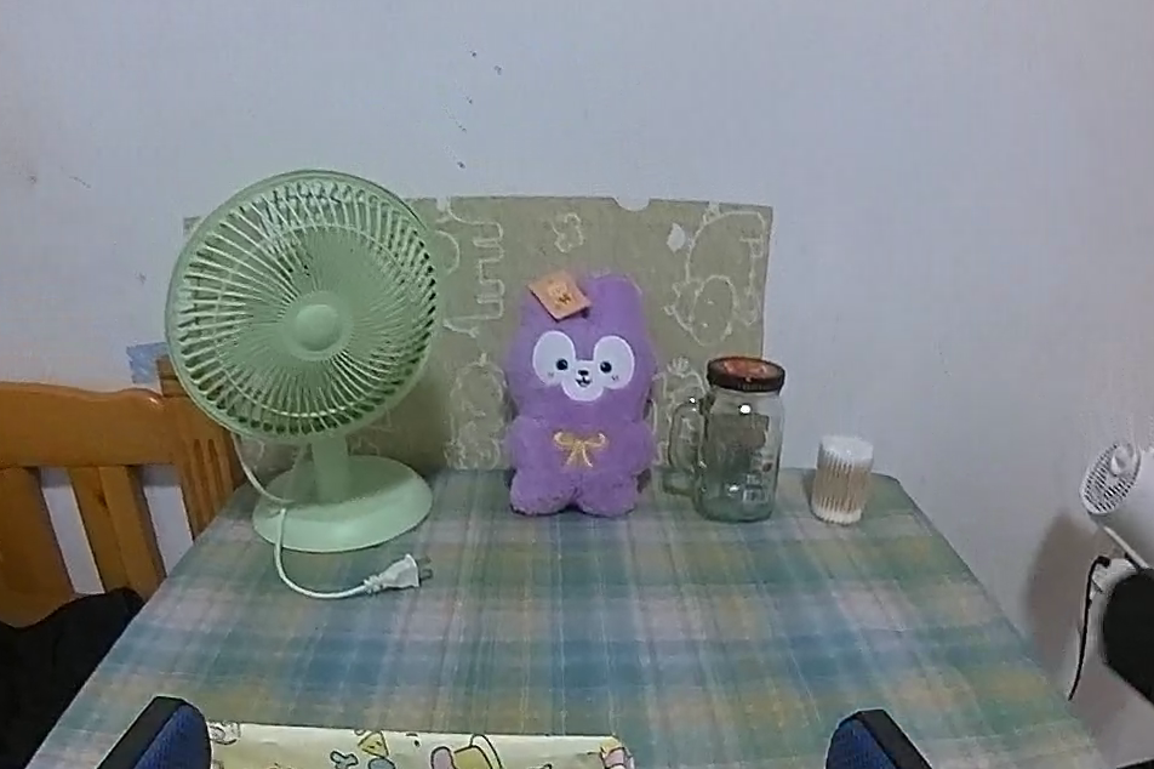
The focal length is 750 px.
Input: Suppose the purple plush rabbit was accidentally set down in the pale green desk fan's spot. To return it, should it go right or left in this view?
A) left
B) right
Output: B
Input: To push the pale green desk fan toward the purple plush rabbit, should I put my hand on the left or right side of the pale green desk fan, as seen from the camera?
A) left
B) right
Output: A
